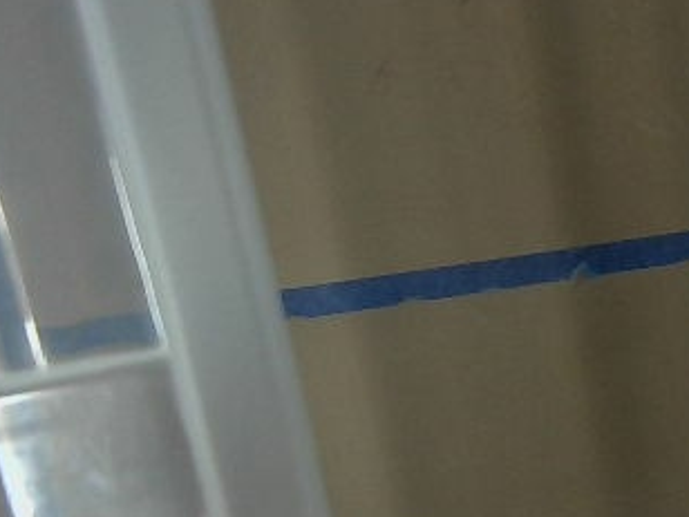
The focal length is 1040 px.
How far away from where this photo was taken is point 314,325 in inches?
12.75

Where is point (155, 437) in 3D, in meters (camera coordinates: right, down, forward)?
(-0.058, 0.055, 0.335)

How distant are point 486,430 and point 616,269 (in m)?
0.066

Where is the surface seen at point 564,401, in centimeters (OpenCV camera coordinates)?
(7.0, 4.6, 32.7)

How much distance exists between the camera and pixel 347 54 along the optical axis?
0.992 ft

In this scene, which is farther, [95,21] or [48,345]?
[48,345]

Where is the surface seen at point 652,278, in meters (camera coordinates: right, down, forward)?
(0.095, 0.006, 0.315)

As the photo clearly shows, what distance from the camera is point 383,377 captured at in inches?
12.89

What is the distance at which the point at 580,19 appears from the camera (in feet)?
0.973

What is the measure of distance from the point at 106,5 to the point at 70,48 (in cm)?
1.6

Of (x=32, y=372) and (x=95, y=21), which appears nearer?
(x=95, y=21)

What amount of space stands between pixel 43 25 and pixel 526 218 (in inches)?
5.89

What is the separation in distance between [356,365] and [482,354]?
0.128 ft

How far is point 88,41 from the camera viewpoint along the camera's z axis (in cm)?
30.5

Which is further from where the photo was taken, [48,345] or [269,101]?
[48,345]

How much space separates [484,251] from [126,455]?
0.128 meters

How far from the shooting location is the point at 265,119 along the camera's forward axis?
308 mm

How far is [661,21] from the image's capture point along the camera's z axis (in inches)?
11.63

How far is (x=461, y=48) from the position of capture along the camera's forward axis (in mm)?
300

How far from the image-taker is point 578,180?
309 mm

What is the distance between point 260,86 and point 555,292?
4.28 inches
